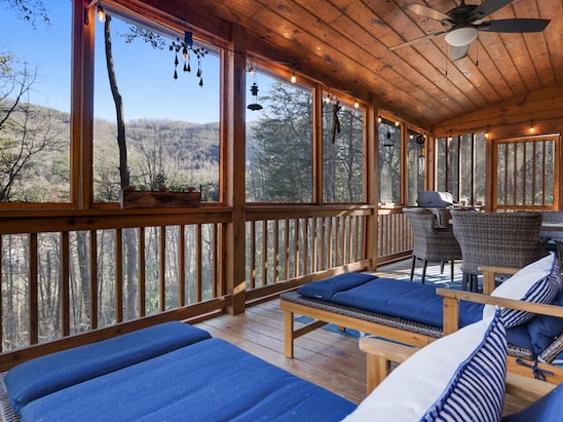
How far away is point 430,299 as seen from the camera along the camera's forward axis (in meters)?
1.98

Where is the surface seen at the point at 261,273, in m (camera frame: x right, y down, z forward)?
(-0.22, 0.68, 3.81)

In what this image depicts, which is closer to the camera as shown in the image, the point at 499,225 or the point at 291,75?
the point at 499,225

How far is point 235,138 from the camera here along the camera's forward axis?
3.18 m

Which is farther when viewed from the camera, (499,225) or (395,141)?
(395,141)

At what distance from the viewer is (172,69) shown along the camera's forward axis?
2.90 metres

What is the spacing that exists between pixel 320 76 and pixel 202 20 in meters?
1.63

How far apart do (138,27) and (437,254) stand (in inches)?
136

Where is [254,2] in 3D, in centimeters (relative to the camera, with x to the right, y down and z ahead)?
(-22, -170, 289)

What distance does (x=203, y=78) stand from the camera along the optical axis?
3.12 metres

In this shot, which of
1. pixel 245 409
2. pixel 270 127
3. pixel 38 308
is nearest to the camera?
pixel 245 409

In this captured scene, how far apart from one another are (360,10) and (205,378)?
3.23 meters

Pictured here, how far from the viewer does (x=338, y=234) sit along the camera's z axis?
4.57 m

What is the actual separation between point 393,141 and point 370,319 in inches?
181

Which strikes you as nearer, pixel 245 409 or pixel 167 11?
pixel 245 409

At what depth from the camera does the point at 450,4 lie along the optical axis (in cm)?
335

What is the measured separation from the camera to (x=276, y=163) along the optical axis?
3825mm

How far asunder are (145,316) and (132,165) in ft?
3.72

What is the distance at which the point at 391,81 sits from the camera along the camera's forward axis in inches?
187

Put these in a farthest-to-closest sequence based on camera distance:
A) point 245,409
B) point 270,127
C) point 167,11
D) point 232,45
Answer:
point 270,127 → point 232,45 → point 167,11 → point 245,409

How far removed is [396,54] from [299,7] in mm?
1590

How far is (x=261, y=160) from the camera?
3670 mm

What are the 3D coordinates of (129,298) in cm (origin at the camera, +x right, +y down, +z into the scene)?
(-114, 66, 266)
